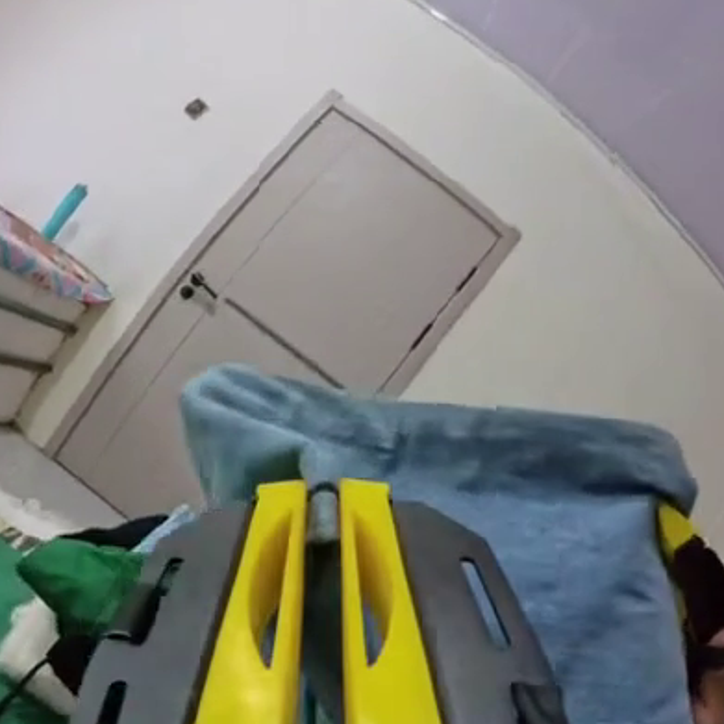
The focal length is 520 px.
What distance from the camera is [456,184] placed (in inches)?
114.06

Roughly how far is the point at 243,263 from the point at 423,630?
2.779m

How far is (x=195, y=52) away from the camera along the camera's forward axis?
283.2cm

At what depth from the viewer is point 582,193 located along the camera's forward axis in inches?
117.70

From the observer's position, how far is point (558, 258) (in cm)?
292.7

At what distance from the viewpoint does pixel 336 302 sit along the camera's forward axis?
2.782 metres

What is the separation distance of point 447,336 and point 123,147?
206.6 cm

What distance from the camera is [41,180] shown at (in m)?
2.572

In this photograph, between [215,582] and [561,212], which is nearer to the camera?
[215,582]

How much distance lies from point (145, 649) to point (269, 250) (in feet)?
9.168

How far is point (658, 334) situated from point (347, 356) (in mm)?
1905

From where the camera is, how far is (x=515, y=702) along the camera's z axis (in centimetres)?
6.5

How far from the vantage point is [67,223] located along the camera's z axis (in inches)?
101.56

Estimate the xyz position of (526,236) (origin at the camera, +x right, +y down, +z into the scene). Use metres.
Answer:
(0.924, -0.738, 2.914)

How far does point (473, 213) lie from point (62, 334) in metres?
2.290

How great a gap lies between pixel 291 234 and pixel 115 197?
0.985 m

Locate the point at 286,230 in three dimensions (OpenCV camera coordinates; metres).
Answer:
(-0.393, -0.710, 2.777)

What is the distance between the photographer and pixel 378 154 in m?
2.897

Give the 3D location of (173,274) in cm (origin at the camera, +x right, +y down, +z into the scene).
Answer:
(-97.3, -48.6, 265.3)
